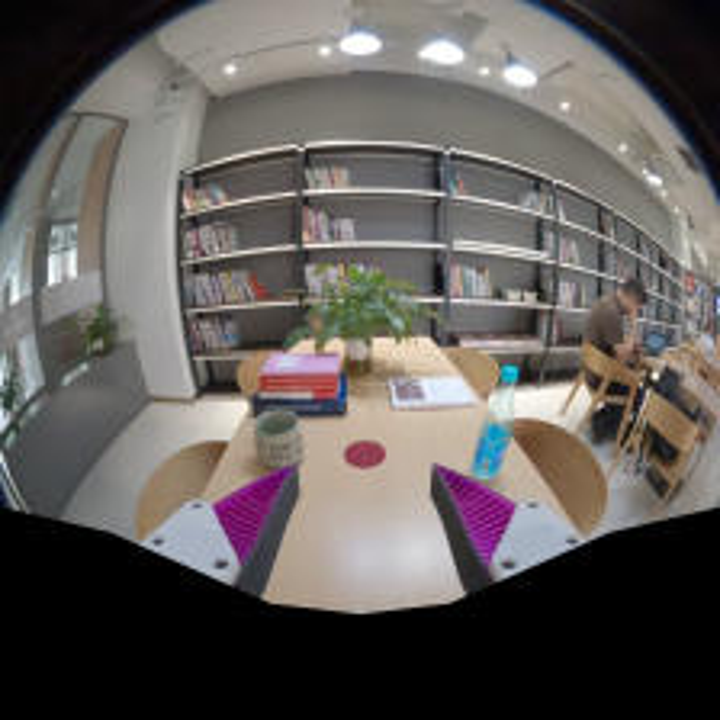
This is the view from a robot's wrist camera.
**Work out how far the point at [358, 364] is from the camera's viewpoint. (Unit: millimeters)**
Its depth is about 954 millimeters.

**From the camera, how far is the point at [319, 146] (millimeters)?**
Estimated at 1638 millimeters.

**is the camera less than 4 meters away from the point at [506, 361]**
Yes

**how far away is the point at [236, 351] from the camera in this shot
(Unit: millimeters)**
Somewhere near 2199 millimeters.

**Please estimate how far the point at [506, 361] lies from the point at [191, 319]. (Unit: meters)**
The distance is about 3.076 meters.

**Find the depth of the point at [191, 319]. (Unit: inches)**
About 86.9 inches.

